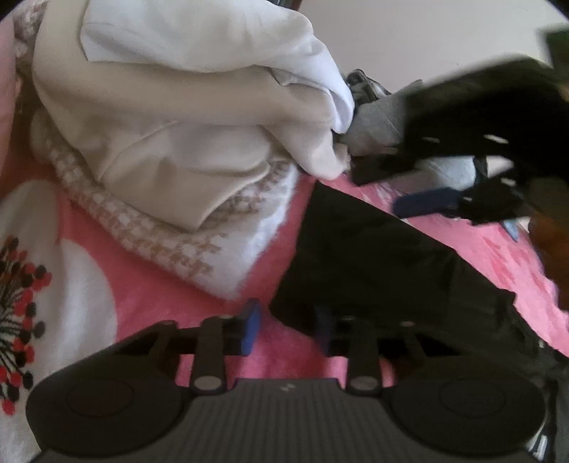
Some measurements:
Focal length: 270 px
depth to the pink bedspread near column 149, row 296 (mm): 144
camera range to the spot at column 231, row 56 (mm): 150
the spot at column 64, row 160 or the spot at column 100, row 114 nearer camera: spot at column 100, row 114
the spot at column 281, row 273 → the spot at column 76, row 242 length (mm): 150
